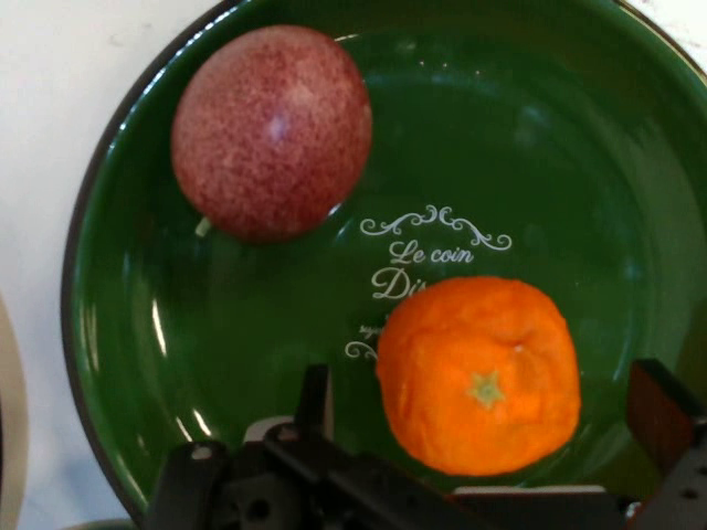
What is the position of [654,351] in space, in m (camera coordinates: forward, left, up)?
(0.235, -0.105, -0.031)

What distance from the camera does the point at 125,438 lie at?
21.2 cm

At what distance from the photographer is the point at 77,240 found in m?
0.210

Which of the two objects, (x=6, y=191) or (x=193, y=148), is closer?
(x=193, y=148)

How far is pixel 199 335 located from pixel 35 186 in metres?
0.080

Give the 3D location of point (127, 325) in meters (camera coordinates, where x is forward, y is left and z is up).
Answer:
(0.222, 0.075, -0.020)

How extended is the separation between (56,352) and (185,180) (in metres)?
0.088

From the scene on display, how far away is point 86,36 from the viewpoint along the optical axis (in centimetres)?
24.7

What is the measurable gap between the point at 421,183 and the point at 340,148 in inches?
2.32

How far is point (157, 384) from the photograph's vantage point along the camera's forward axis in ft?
0.743

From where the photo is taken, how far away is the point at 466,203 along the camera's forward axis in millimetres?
240

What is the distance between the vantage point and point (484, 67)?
24.0 cm

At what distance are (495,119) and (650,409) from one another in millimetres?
122

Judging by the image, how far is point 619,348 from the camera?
9.32 inches

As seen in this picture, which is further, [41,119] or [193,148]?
[41,119]

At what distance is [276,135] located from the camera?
0.588ft

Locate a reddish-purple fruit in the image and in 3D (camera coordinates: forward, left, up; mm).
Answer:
(270, 129), at (179, 22, 36)

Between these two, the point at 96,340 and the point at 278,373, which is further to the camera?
the point at 278,373
